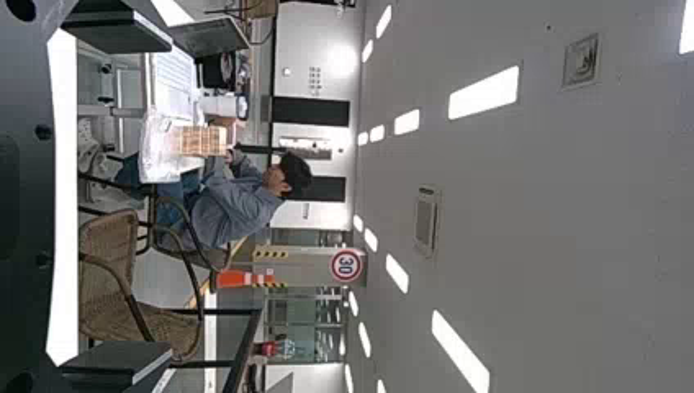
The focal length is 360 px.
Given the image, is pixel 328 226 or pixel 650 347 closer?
pixel 650 347

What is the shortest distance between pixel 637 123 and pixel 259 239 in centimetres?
779.6

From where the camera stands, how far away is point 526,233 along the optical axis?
2.527m

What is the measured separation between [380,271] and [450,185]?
11.372ft

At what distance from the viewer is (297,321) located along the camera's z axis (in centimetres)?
954.2

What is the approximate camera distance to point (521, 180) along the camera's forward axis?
2.593 m

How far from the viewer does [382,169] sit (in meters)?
6.853

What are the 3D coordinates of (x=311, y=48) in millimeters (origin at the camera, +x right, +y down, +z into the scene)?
(-880, -3225, 7790)

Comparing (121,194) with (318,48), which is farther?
(318,48)

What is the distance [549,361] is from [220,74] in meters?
2.539

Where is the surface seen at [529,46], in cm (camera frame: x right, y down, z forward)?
(126.6, -105.9, 251.6)

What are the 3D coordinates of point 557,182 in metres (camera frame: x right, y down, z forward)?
(1.291, -0.078, 2.220)

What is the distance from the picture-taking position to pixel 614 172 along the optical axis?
180.4 cm

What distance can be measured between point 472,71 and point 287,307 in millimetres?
7880

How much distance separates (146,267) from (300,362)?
8.014 meters

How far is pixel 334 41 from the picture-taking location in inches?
309.34

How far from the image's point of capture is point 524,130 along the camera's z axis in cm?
255.7

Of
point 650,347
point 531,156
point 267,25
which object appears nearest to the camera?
point 650,347

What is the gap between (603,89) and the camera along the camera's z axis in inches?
73.99

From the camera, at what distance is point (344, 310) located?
9.746 m

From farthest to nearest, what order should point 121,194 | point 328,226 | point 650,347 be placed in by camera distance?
point 328,226, point 121,194, point 650,347

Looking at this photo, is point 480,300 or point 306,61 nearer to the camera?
point 480,300

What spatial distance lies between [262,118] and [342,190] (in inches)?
97.50
